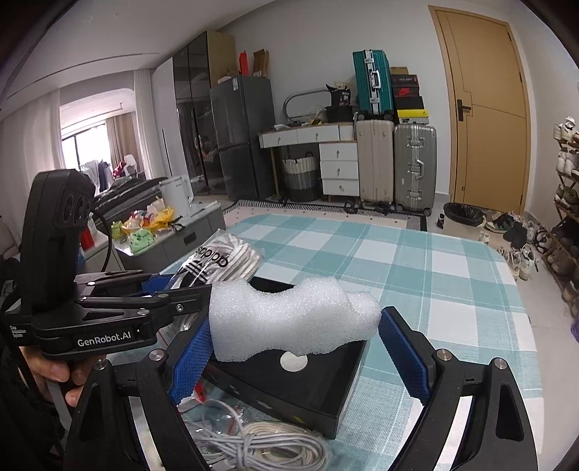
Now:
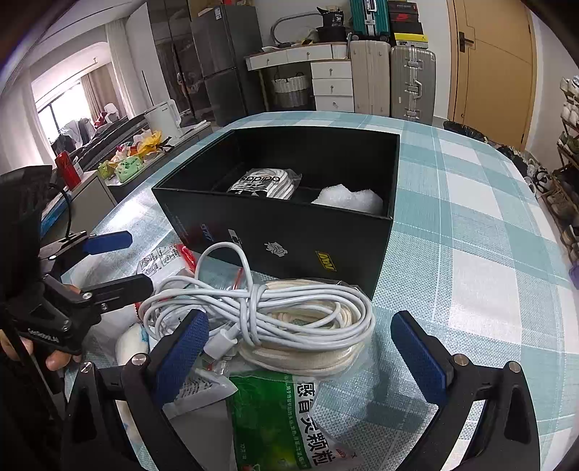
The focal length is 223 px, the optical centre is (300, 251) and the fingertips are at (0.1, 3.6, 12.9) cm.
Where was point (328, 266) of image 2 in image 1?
[300, 421]
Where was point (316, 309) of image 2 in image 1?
[288, 449]
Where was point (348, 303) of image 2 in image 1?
[311, 447]
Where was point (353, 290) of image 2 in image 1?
[315, 438]
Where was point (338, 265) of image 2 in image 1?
[306, 422]
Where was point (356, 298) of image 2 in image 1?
[316, 444]
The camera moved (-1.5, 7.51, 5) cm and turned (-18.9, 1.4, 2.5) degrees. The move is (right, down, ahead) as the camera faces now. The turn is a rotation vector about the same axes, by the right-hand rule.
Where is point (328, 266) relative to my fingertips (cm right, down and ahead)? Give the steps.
Match in image 1: (300, 421)
Lens distortion: too large to triangulate
Depth by eye ≈ 12.9 cm
Right of the camera = (x - centre x) × depth / focal length = (328 - 300) × 12.9 / 223 = 1.6 cm
Down from the camera = (y - centre y) × depth / focal length = (266 - 251) × 12.9 / 223 = 0.9 cm
From the fingertips = (right, down, depth) - fingertips = (1.6, 0.9, 12.9) - (0.1, 3.6, 12.9) = (1.5, -2.7, 0.0) cm
Would closing now pinch that exact spot? no
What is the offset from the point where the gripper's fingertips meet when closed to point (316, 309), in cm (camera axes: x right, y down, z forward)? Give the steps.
Match in image 1: (288, 449)
Lens distortion: too large to triangulate
Depth by eye ≈ 11.5 cm
Right of the camera = (x - centre x) × depth / focal length = (316 - 300) × 11.5 / 223 = 0.8 cm
Down from the camera = (y - centre y) × depth / focal length = (309 - 251) × 11.5 / 223 = 3.0 cm
From the fingertips = (right, down, depth) - fingertips = (0.8, 3.0, 11.5) - (0.1, 3.6, 12.9) = (0.7, -0.6, -1.4) cm
Would closing now pinch that exact spot? yes
